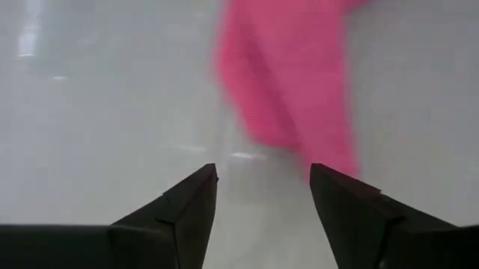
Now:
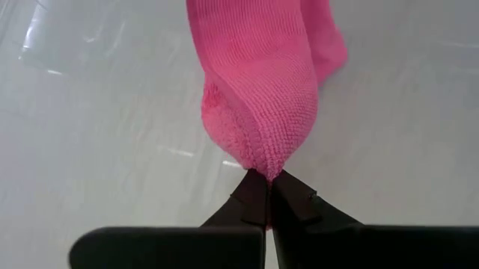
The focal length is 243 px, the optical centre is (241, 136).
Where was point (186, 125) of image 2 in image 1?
[152, 153]
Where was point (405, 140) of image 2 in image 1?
[463, 150]
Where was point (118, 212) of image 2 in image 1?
out of view
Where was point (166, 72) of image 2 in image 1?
[120, 83]
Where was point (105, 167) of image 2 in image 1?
[56, 217]
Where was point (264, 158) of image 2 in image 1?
moved
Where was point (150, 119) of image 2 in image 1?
[106, 149]
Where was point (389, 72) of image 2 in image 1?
[430, 51]
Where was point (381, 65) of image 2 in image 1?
[416, 41]
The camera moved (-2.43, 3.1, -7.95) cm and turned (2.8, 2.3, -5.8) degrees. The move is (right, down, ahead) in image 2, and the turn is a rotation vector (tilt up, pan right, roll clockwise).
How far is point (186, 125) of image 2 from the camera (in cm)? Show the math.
Match in image 1: (152, 153)
Lens distortion: small
With the camera's turn undone = (152, 153) rotated by (-2.8, -2.3, 5.8) degrees = (139, 156)
Shift in x = 139 - 186 = -47 px
Pixels from centre = 139 - 241 = -102 px
Depth = (focal length * move right - pixels from centre * move ahead) / shift = (243 * (-2.43) - (-102) * (-7.95)) / (-47) = (-590.49 - 810.9) / (-47) = -1401.39 / (-47) = 29.8 cm
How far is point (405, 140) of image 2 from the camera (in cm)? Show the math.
Match in image 1: (463, 150)
Lens distortion: small
With the camera's turn undone = (463, 150) rotated by (-2.8, -2.3, 5.8) degrees = (444, 183)
Shift in y = 183 - 140 = 43 px
Pixels from centre = 183 - 136 = 47 px
Depth = (focal length * move down - pixels from centre * move ahead) / shift = (243 * 3.1 - 47 * (-7.95)) / 43 = (753.3 - (-373.65)) / 43 = 1126.95 / 43 = 26.2 cm
